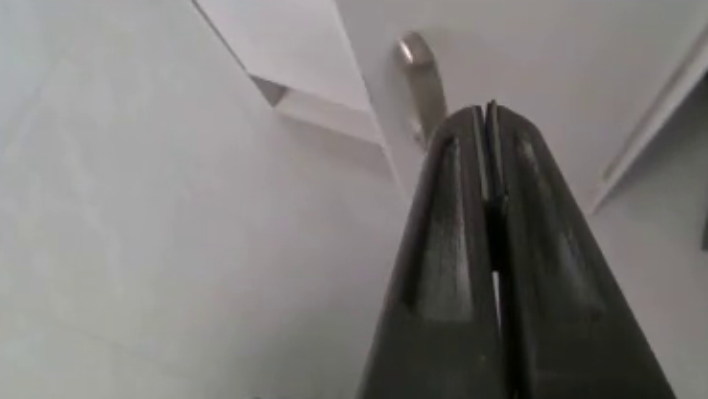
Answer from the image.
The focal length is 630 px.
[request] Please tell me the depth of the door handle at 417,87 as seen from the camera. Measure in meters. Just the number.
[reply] 0.271
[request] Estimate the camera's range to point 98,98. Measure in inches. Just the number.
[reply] 48.6
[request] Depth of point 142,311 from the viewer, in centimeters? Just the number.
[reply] 113.4
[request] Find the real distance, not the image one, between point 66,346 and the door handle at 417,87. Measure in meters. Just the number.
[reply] 1.056
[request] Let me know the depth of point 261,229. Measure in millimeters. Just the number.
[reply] 1120
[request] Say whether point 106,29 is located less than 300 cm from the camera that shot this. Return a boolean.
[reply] True
